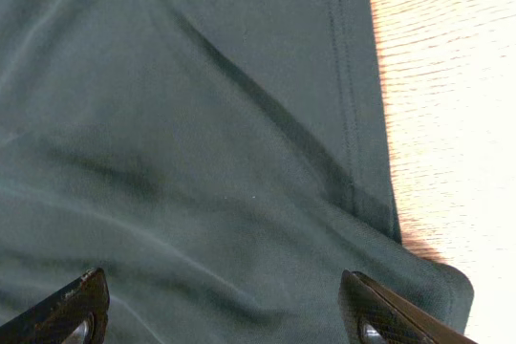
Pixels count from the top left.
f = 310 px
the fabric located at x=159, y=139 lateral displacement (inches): left: 2
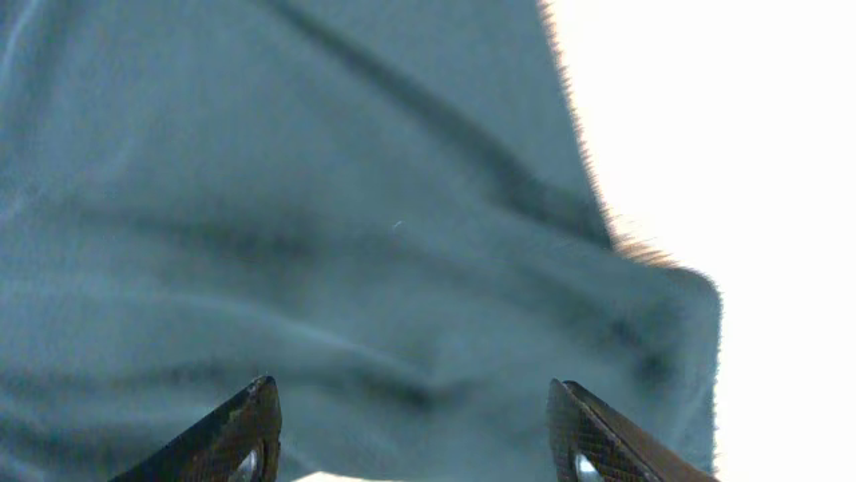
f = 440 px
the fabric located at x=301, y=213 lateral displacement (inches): left: 2
